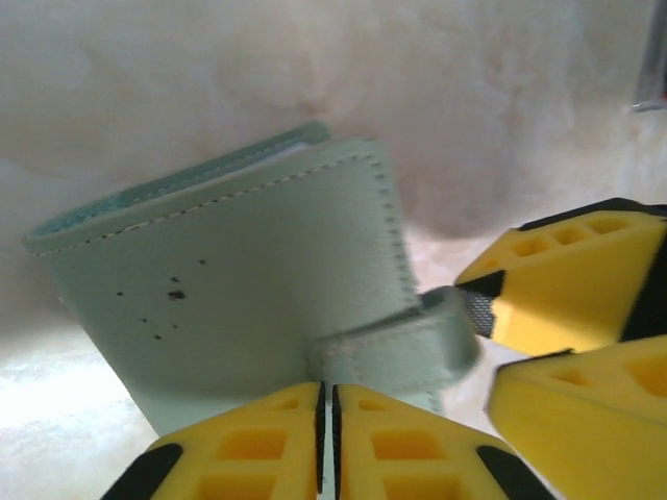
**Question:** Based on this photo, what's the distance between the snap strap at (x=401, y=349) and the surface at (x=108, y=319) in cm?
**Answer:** ~6.4 cm

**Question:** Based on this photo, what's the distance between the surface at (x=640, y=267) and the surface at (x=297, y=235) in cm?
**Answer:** ~10.6 cm

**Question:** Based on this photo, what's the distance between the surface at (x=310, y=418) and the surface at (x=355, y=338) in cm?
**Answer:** ~2.4 cm

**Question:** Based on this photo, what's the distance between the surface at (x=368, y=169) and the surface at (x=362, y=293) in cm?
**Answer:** ~2.7 cm

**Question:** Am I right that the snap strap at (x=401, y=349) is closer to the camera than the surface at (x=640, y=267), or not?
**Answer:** yes

